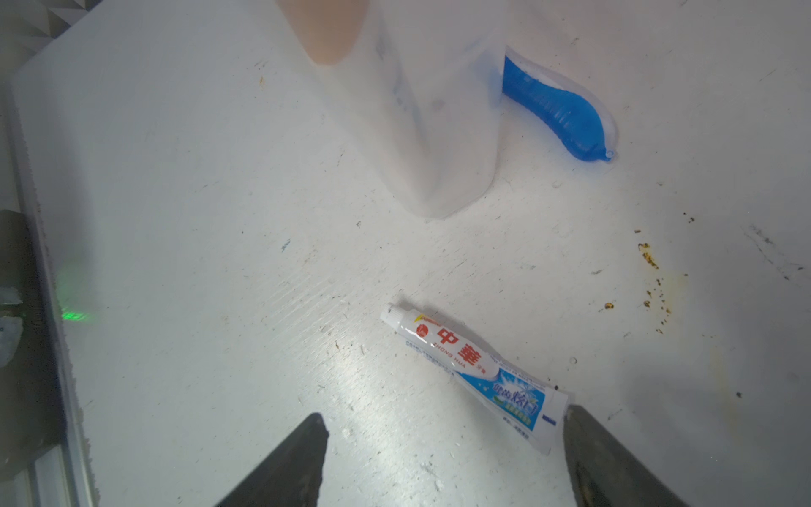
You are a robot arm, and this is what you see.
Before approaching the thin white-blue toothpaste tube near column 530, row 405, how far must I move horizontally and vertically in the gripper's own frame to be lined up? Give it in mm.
Shift 51 mm to the right and 36 mm down.
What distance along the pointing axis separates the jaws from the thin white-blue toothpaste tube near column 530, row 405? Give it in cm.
About 3.7 cm, forward only.
